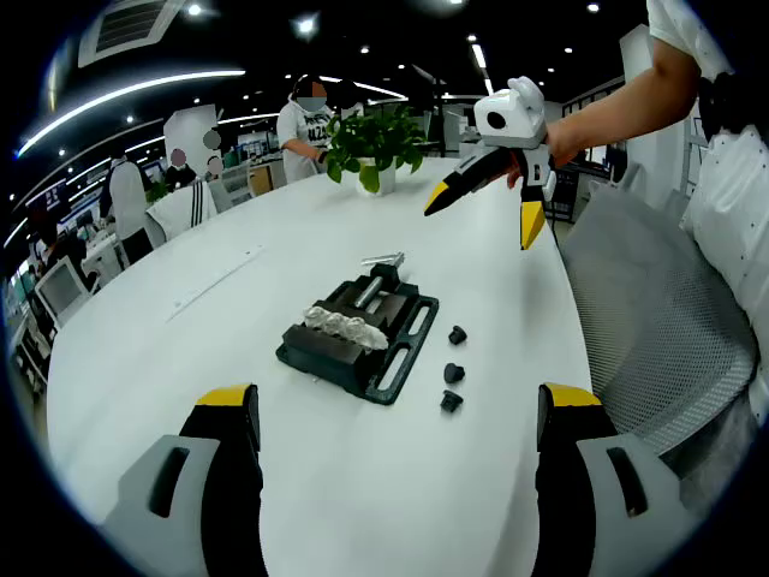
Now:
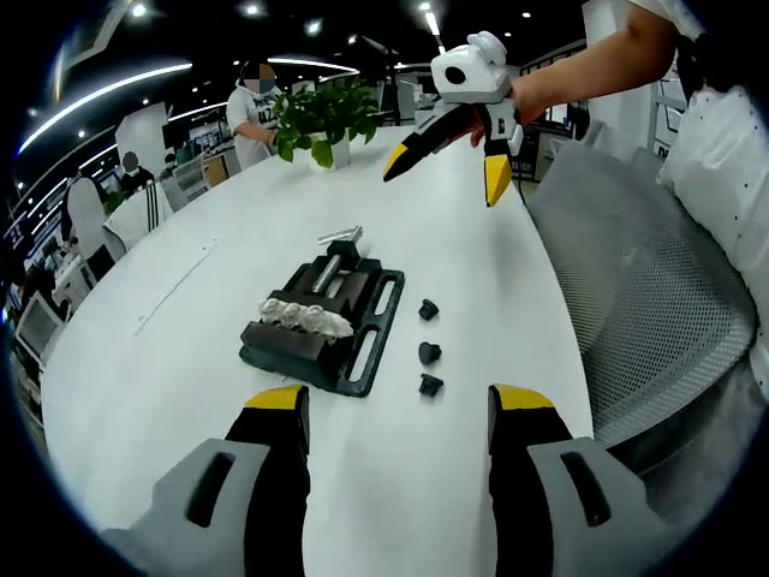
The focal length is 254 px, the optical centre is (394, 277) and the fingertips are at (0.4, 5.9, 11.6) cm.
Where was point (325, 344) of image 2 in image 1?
[361, 353]
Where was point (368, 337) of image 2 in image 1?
[399, 353]
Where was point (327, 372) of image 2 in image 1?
[359, 378]
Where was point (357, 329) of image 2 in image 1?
[391, 345]
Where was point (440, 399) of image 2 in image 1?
[459, 414]
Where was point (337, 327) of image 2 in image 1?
[374, 340]
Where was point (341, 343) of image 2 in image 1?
[376, 354]
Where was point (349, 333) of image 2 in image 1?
[384, 346]
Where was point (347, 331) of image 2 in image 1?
[383, 344]
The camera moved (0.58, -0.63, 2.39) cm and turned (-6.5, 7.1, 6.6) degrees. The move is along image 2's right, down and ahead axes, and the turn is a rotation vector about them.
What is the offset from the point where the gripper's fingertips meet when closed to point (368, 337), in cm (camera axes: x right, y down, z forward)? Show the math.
Match in image 1: (399, 353)
Lens distortion: too large to triangulate
Depth ≈ 22.7 cm
Right of the camera = (x - centre x) × depth / focal length = (368 - 394) × 22.7 / 254 = -2.3 cm
Down from the camera = (y - centre y) × depth / focal length = (337 - 277) × 22.7 / 254 = 5.4 cm
Offset = (right, down, depth) - fingertips = (-2.3, 5.4, 22.7) - (0.4, 5.9, 11.6) = (-2.7, -0.5, 11.1) cm
Would closing now pinch that exact spot? no
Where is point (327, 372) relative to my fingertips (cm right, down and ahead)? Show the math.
Match in image 1: (359, 378)
Lens distortion: small
Without the rotation = (359, 378) rotated by (6.5, -7.1, -6.6) degrees = (338, 353)
Disparity in y = 353 - 372 = -19 px
Pixels from centre = 353 - 277 = 76 px
Depth = (focal length × move down - pixels from centre × move ahead) / disparity = (254 × (-0.63) - 76 × 2.39) / (-19) = (-160.02 - 181.64) / (-19) = -341.66 / (-19) = 18.0 cm
Right of the camera ≈ -5.1 cm
Down from the camera ≈ 7.2 cm
Offset = (right, down, depth) - fingertips = (-5.1, 7.2, 18.0) - (0.4, 5.9, 11.6) = (-5.5, 1.3, 6.4) cm
Would closing now pinch that exact spot? no
